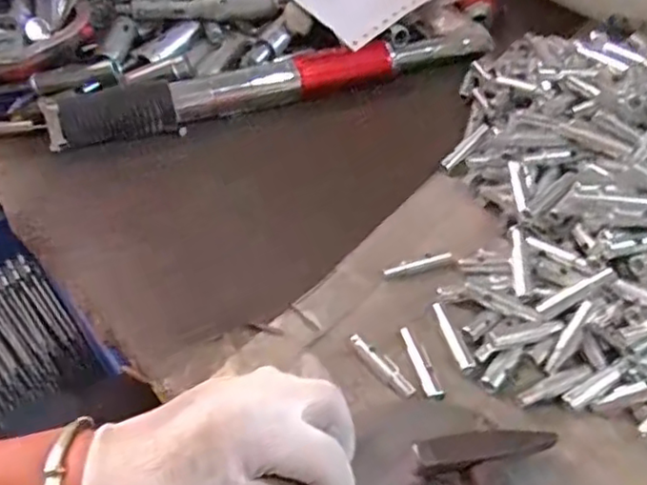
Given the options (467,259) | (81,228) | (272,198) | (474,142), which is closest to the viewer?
(467,259)

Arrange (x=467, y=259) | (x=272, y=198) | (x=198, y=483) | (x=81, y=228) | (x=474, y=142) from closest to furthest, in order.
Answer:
(x=198, y=483) → (x=467, y=259) → (x=474, y=142) → (x=81, y=228) → (x=272, y=198)

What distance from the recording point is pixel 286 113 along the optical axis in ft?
1.903

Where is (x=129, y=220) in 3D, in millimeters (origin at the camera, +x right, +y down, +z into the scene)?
(-186, -21, 586)

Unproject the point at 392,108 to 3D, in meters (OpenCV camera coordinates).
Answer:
(0.067, -0.131, 0.614)

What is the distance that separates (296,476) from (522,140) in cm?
30.3

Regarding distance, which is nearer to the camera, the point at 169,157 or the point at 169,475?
the point at 169,475

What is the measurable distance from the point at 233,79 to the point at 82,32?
5.31 inches

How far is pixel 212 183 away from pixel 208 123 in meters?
0.067

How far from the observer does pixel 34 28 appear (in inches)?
20.69

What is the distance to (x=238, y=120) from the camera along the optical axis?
0.565 metres

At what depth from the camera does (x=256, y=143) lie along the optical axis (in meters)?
0.589

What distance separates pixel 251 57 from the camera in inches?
22.00

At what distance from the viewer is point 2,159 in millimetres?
495

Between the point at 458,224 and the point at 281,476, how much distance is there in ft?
0.808

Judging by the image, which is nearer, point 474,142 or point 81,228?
point 474,142

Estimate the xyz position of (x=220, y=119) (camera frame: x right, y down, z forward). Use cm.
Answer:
(-9.3, -11.1, 55.9)

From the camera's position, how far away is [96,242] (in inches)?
23.20

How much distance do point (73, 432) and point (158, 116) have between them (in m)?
0.304

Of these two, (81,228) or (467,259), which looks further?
(81,228)

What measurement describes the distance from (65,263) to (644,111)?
503 millimetres

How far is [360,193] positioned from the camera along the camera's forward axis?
675mm

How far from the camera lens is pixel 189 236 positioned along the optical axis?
63.4cm
